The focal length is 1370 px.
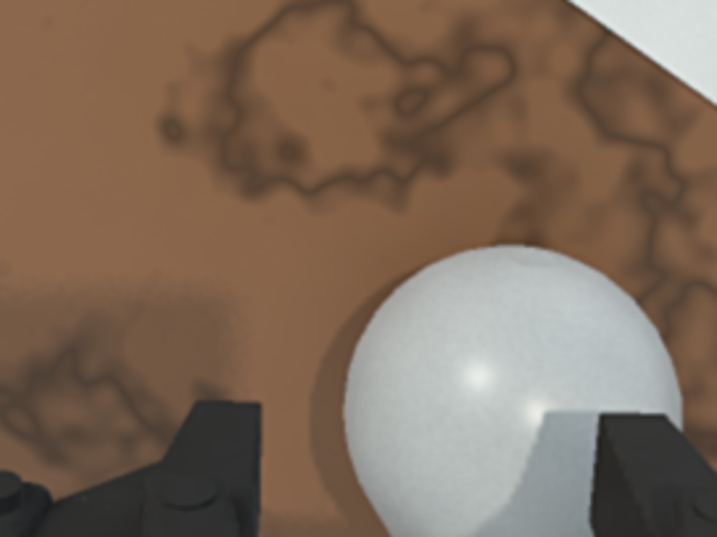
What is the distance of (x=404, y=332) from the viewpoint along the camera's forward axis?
0.154 meters

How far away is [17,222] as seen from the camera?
17.5 cm

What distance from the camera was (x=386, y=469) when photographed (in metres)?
0.153

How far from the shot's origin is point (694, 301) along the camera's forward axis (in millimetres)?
181

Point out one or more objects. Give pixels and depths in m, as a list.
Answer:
- bulb [494, 443]: 0.146 m

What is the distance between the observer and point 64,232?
17.6 cm

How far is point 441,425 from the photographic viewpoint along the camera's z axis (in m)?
0.147
